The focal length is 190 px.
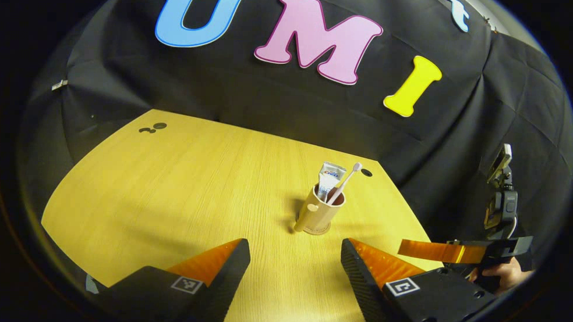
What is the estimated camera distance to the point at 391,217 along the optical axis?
50.4 cm

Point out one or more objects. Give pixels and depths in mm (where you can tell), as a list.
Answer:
- round coaster [317, 231]: 396 mm
- wooden desk [188, 191]: 385 mm
- white toothpaste tube [331, 175]

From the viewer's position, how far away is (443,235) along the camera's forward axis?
23.43 inches

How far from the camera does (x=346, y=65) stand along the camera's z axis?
51.7 centimetres

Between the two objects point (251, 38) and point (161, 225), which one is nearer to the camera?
point (161, 225)

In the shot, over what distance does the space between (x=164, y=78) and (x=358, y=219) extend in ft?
2.79

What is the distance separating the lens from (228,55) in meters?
0.49

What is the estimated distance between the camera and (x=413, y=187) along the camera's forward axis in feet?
2.62

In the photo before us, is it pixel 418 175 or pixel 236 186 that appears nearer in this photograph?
pixel 236 186

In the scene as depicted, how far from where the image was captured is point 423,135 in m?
0.67

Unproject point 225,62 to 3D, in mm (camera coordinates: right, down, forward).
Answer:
(-206, -365, 509)

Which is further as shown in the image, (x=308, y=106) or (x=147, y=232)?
(x=308, y=106)

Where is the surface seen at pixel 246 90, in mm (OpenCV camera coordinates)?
(-141, -275, 589)

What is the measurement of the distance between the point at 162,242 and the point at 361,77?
2.472 ft

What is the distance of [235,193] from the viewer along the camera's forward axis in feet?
1.41

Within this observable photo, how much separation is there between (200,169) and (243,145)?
198 millimetres

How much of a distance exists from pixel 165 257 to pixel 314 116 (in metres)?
0.65

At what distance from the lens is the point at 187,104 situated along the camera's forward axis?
0.62 metres
